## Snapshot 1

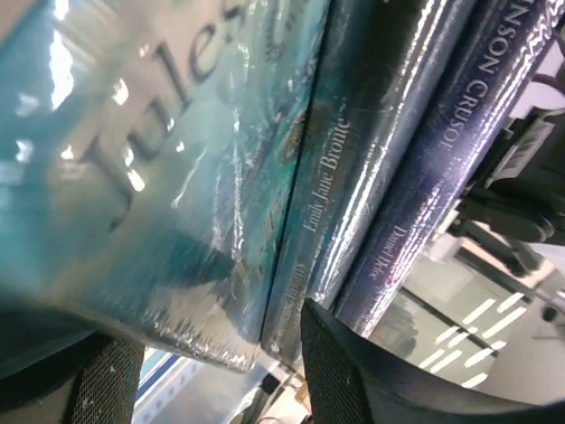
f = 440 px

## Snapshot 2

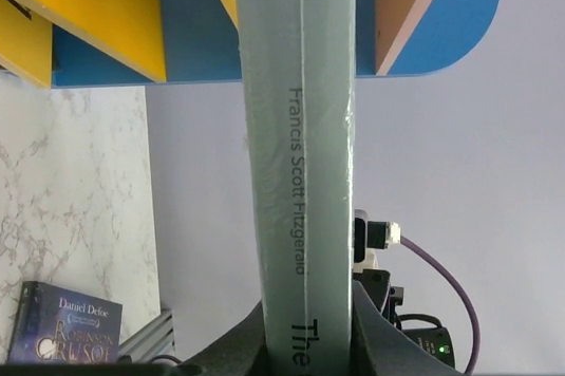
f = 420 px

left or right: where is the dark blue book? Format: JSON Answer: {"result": "left"}
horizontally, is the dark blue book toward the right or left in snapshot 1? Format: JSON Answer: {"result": "right"}
